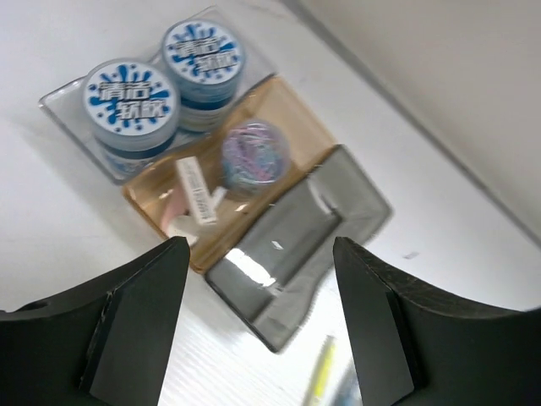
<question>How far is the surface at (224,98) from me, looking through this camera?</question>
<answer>26.5 cm</answer>
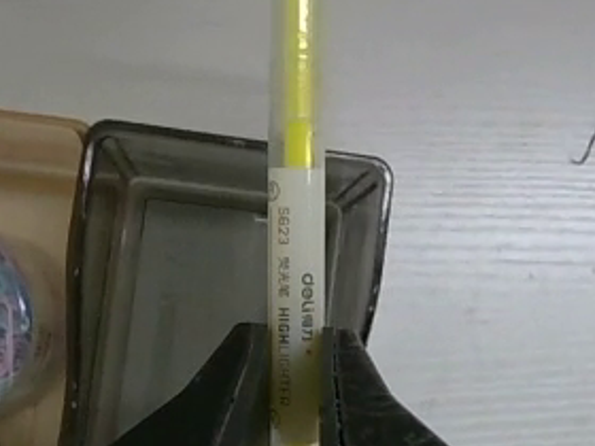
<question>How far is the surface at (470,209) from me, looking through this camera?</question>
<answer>28.2 cm</answer>
